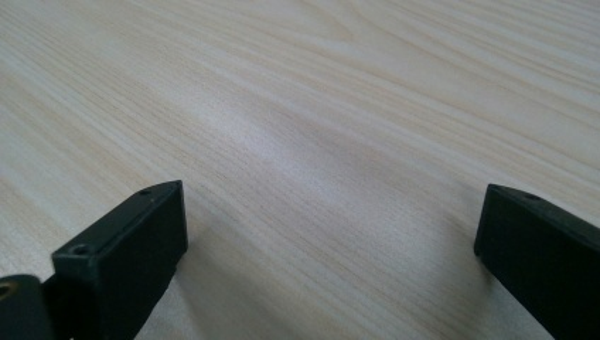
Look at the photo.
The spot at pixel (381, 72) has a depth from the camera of 13.2 centimetres.
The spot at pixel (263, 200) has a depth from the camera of 10.6 centimetres.
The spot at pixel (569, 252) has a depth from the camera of 6.1 centimetres.
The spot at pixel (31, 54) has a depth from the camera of 13.6 centimetres.
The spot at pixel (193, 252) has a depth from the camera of 9.8 centimetres.
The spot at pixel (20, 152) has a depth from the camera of 11.4 centimetres.
